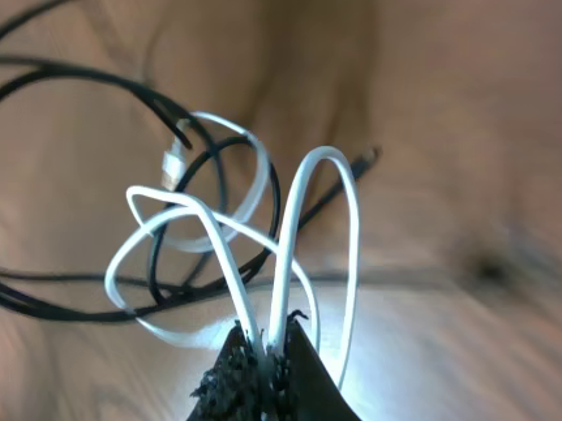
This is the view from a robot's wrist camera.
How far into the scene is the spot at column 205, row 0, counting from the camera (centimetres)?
35.0 cm, roughly.

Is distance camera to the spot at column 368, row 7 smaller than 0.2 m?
nope

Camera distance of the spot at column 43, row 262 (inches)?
Roughly 16.1 in.

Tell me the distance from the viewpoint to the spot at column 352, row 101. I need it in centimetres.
It's roughly 28.5 cm from the lens.

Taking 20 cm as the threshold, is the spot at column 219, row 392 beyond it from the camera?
nope

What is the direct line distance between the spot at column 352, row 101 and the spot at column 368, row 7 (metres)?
Just about 0.065 m.

